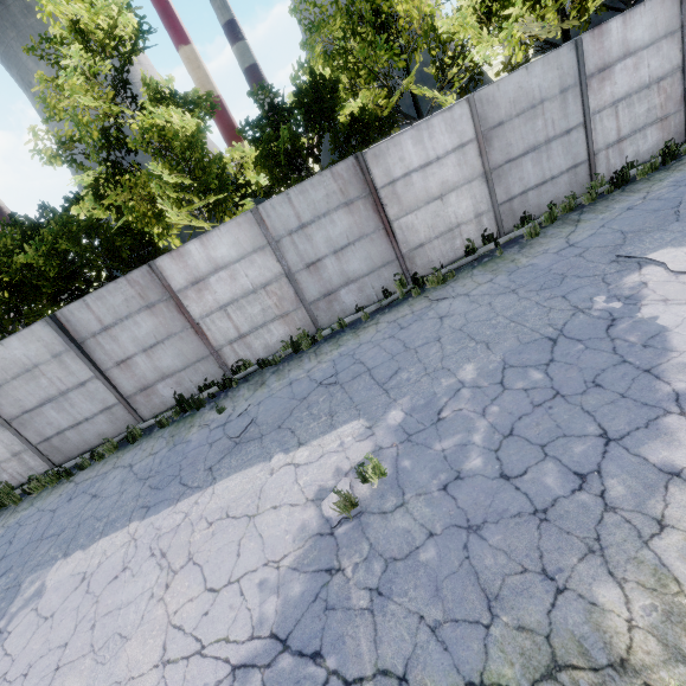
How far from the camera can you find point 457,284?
956 cm

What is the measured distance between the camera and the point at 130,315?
9866 mm

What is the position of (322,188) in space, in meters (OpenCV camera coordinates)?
(-0.51, -3.84, 9.38)

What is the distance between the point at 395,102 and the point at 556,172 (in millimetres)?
7563

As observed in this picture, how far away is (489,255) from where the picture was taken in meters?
10.2

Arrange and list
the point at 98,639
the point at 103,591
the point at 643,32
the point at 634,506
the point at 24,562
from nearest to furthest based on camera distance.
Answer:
the point at 634,506 < the point at 98,639 < the point at 103,591 < the point at 24,562 < the point at 643,32

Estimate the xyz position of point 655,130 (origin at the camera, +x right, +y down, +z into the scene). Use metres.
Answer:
(8.54, -5.81, 10.37)

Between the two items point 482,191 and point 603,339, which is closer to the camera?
point 603,339

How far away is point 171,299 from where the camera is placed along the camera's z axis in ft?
32.4

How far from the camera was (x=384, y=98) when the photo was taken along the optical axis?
52.5 feet

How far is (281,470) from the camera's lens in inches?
262

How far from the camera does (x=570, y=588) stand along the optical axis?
3.54 metres

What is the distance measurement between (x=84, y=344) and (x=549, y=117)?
13346 mm

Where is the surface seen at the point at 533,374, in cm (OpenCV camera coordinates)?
(296, 49, 592)

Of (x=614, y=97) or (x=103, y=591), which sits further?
(x=614, y=97)

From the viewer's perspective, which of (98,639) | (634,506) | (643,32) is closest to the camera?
(634,506)

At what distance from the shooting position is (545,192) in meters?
10.5

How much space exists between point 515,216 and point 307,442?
8.47 metres

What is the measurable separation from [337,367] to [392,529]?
4403 millimetres

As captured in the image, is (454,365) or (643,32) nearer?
(454,365)

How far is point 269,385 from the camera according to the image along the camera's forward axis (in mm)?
9505

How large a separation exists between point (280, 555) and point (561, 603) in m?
3.37

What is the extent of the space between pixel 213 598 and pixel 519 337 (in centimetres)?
628
